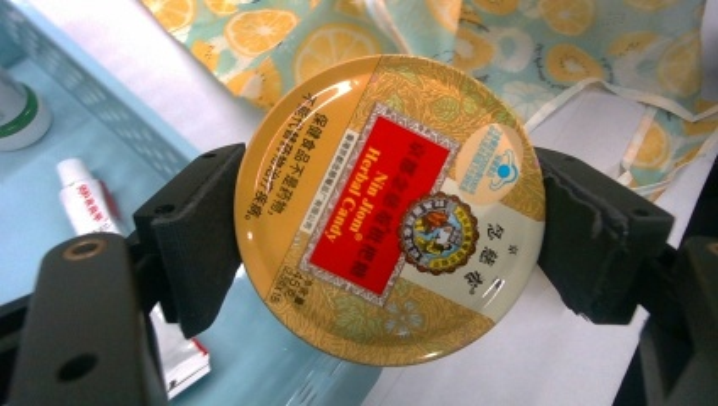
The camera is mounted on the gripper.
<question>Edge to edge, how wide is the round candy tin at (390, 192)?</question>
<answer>Around 6.5 centimeters, I'd say.</answer>
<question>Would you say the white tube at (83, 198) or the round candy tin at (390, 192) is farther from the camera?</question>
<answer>That would be the white tube.</answer>
